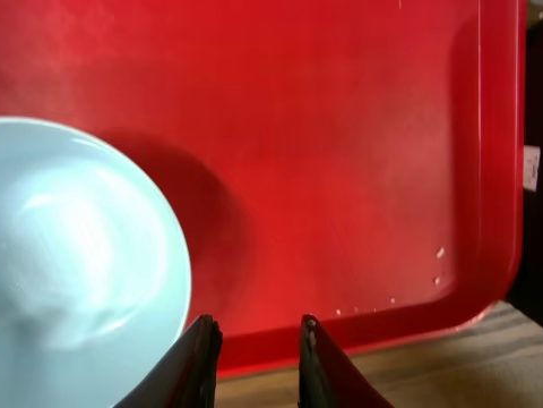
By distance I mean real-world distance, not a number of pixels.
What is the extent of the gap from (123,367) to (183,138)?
0.108 m

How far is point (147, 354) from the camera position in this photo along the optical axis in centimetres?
15.6

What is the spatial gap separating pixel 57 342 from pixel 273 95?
0.158 meters

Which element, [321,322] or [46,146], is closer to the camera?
[46,146]

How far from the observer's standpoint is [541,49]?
18.8 centimetres

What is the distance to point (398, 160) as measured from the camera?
0.665ft

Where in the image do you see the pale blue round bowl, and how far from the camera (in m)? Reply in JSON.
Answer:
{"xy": [33, 261], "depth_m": 0.167}

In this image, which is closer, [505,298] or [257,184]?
[257,184]

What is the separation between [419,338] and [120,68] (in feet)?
0.678

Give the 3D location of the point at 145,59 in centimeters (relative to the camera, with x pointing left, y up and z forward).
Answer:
(5.9, 6.7, 16.9)

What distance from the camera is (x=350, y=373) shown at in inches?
2.53

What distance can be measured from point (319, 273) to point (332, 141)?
71mm

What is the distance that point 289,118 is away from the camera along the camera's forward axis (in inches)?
7.35

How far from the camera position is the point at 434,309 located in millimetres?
215

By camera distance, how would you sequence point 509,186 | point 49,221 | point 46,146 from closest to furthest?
point 46,146
point 49,221
point 509,186

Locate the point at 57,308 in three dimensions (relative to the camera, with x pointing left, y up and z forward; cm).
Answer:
(10.3, -5.0, 17.2)

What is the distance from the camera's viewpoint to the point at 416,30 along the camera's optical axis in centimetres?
19.5

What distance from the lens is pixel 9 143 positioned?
133 mm
